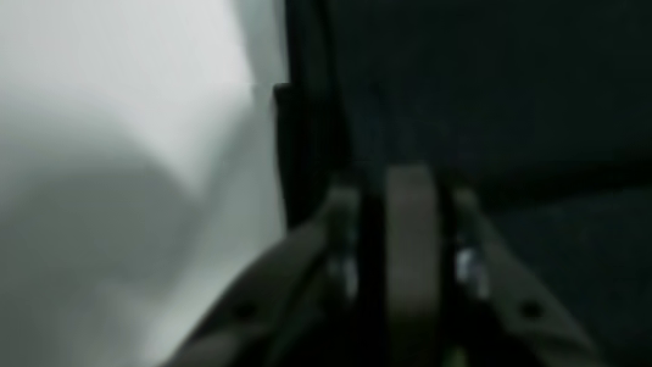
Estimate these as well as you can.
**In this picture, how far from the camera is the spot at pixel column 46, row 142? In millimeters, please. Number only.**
229

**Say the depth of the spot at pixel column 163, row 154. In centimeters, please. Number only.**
21.9

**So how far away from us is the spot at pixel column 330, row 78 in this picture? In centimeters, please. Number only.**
19.7

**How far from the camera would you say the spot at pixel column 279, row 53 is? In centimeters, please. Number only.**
20.8

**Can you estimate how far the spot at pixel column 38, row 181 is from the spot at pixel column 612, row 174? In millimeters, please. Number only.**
183

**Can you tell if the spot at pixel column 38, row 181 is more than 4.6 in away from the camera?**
Yep

